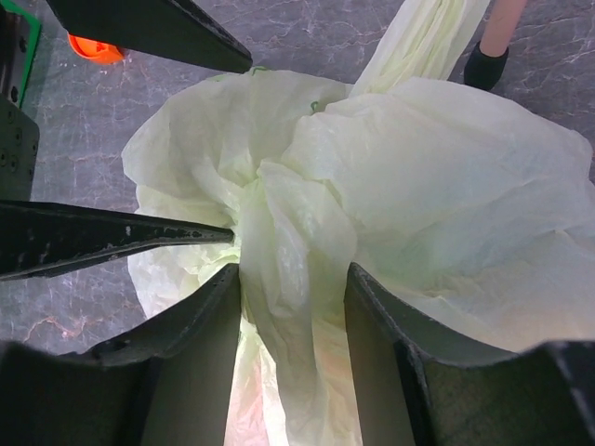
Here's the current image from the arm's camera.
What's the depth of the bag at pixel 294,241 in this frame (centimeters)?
11.9 centimeters
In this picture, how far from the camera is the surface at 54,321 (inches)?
14.5 inches
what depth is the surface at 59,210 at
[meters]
0.108 meters
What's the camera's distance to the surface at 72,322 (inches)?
14.2 inches
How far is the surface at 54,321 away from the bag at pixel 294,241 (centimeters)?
34.7 centimeters
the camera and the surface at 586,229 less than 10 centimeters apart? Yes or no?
no
